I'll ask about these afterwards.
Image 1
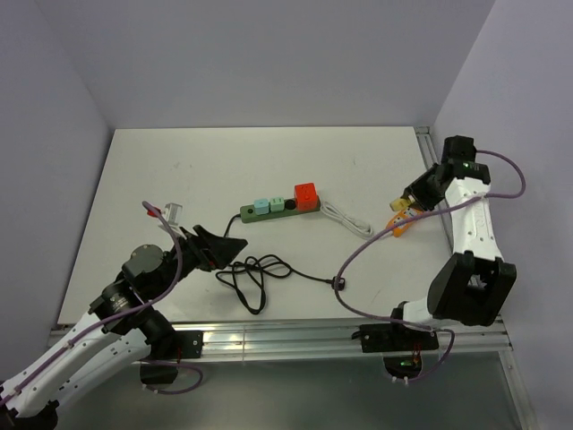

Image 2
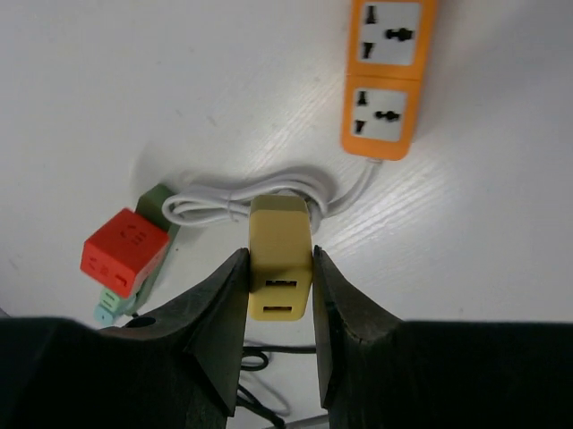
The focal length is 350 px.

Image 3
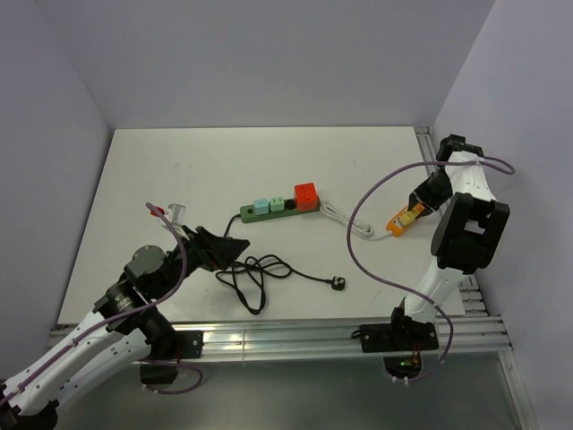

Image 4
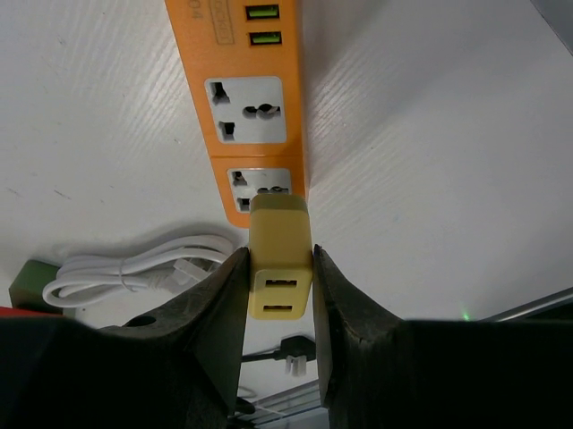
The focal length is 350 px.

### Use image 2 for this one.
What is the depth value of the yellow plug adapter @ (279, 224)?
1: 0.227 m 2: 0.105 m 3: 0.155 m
3

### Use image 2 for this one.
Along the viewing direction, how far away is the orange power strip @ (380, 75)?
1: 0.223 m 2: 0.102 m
1

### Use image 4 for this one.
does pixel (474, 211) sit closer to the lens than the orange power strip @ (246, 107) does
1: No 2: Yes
1

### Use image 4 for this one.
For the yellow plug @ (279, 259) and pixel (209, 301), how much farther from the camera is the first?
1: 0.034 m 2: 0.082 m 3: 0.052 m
3

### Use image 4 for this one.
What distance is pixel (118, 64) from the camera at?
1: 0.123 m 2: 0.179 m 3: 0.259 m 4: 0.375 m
2

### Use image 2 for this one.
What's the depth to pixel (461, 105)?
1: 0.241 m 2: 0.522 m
1

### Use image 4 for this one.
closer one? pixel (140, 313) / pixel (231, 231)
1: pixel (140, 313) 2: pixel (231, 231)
2

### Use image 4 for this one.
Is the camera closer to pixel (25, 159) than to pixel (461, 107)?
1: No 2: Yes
1

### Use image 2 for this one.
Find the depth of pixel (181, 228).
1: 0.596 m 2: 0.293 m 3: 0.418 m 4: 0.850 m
3

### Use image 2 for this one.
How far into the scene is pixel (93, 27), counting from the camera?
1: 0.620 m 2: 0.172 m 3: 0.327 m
3

